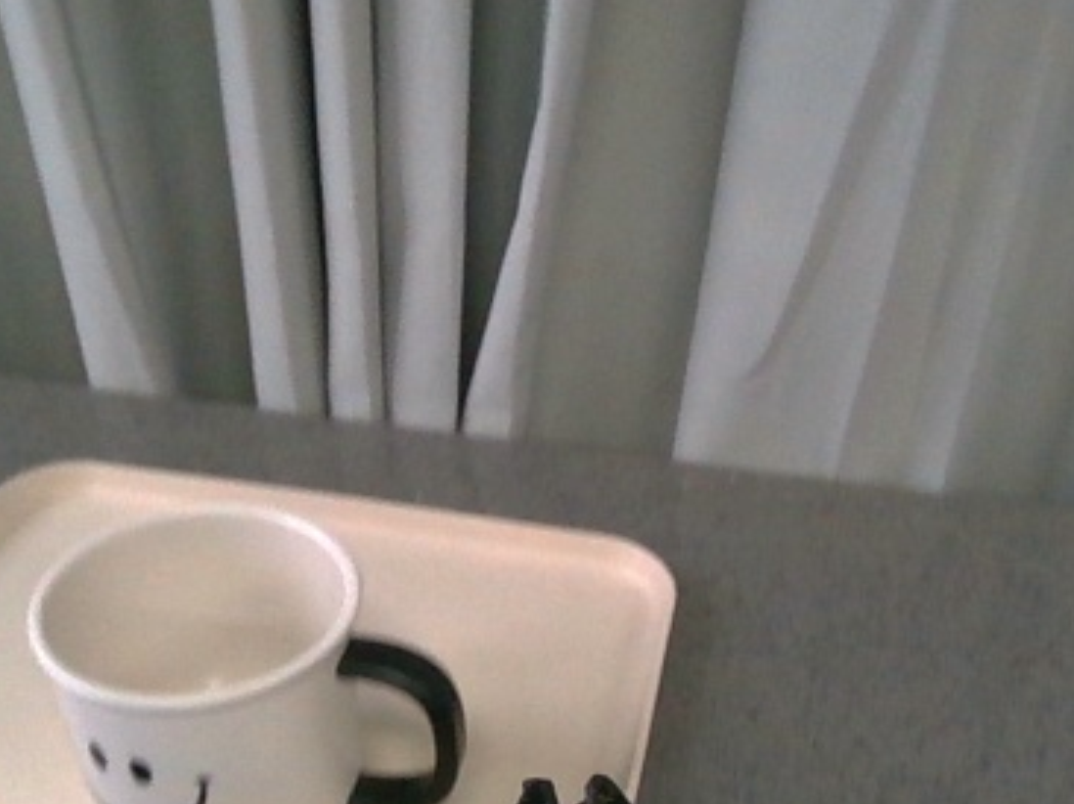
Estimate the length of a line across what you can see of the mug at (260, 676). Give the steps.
Physical size ≈ 8.4 cm
Opposite edges: (78, 750), (361, 636)
Apparent size = √((361 - 78)² + (750 - 636)²) = 305 px
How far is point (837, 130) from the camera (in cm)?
43.7
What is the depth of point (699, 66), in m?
0.472
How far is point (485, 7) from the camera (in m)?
0.480
